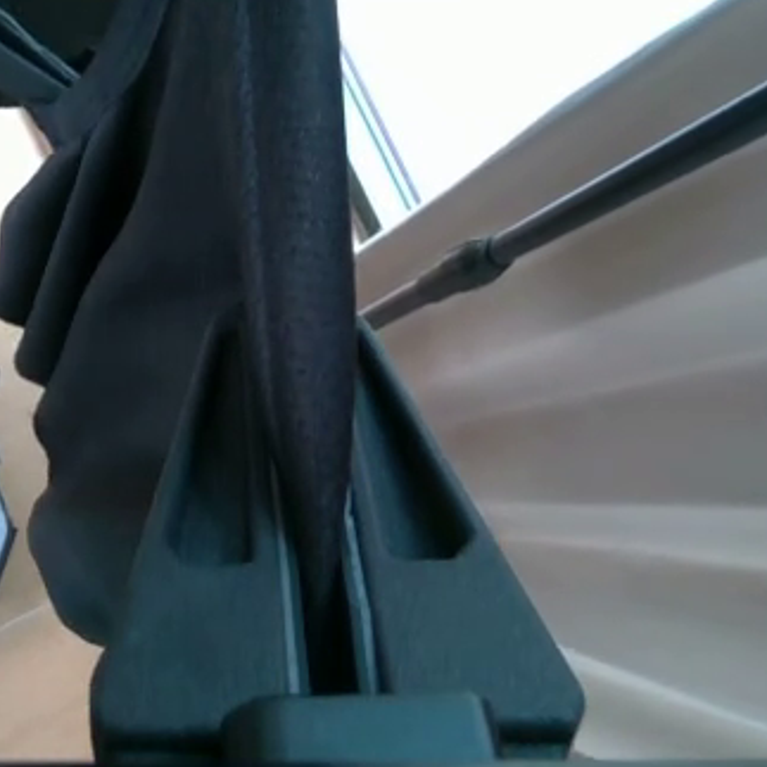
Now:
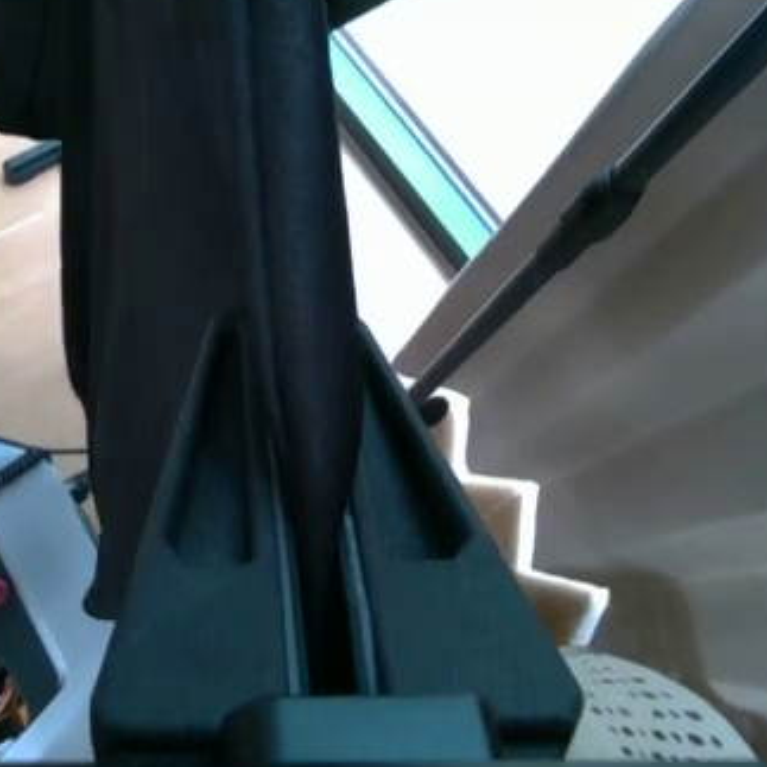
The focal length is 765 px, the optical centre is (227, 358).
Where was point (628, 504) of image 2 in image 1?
[466, 468]
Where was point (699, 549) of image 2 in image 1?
[515, 517]
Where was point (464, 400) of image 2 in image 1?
hidden
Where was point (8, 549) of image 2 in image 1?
out of view
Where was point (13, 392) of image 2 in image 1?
out of view
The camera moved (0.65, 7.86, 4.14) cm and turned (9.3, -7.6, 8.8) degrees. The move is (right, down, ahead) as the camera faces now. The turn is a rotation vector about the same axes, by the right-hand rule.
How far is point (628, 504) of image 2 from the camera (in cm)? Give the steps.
In image 1: (466, 468)
Lens distortion: small
With the camera's turn undone = (466, 468) rotated by (-9.3, 7.6, -8.8) degrees = (619, 558)
Disparity in y = 558 - 504 = 54 px
Pixels from centre = 558 - 358 = 200 px
Depth = (focal length * move down - pixels from centre * move ahead) / disparity = (765 * 7.86 - 200 * 4.14) / 54 = (6012.9 - 828) / 54 = 5184.9 / 54 = 96.0 cm
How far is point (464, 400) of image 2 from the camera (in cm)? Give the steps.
In image 1: hidden, so can't triangulate
Depth by eye ~ 123.4 cm
